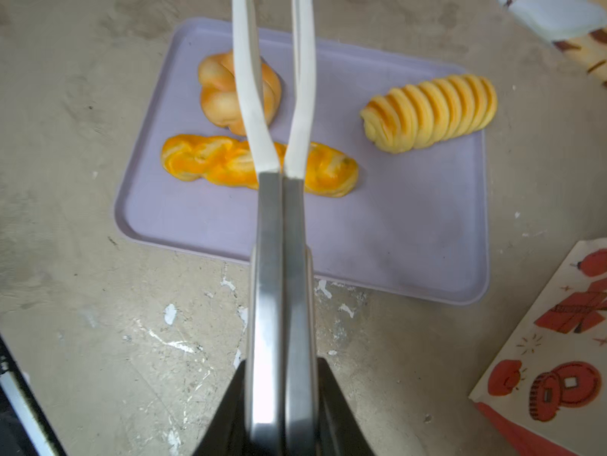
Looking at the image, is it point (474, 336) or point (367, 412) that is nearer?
point (367, 412)

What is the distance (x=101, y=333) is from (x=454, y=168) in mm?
402

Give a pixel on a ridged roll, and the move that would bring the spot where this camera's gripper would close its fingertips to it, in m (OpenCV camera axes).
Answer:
(430,112), offset (0.136, -0.161, 0.180)

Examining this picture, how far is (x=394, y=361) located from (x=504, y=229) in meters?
0.185

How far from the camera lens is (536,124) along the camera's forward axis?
0.344 m

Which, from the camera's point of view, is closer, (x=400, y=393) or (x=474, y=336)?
(x=400, y=393)

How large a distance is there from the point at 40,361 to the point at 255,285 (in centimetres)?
28.4

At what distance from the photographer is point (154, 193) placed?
257 mm

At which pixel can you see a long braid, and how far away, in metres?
(203,158), 0.243 metres

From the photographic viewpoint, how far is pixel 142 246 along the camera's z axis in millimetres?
246

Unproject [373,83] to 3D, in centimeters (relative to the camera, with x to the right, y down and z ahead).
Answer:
(8.5, -16.7, 32.5)

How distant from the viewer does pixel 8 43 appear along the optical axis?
0.916 ft

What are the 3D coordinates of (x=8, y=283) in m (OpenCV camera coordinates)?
(-0.285, 0.050, 0.221)

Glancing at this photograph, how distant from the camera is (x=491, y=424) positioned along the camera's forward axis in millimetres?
251

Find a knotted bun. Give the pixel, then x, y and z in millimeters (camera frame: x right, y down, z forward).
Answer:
[219, 94], at (-88, -128, 257)

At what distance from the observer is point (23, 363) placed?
20.9 centimetres

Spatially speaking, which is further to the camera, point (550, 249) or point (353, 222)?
point (550, 249)

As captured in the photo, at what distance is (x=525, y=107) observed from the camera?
349 mm

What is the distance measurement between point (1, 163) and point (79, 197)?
95 mm

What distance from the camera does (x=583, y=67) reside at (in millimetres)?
390
